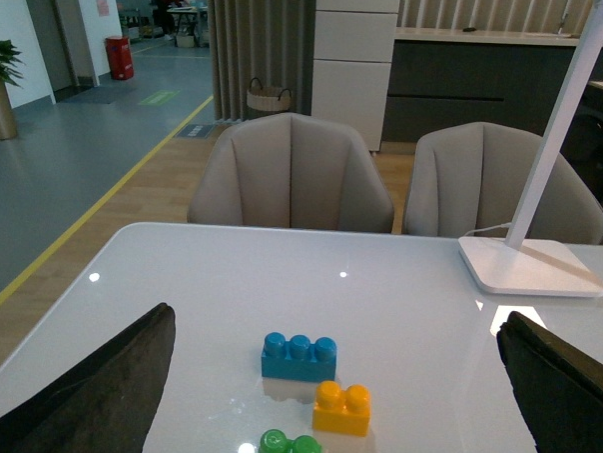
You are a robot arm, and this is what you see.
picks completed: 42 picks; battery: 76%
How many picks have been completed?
42 picks have been completed.
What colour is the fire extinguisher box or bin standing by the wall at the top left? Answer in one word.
Red
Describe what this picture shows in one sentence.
A white table with a few toy building blocks on it is seen between two dark gripper fingers, with grey chairs and a room with cabinets behind it.
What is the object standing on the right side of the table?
It is a white stand with a flat base and a slanted upright post, like a desk lamp.
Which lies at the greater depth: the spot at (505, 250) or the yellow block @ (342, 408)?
the spot at (505, 250)
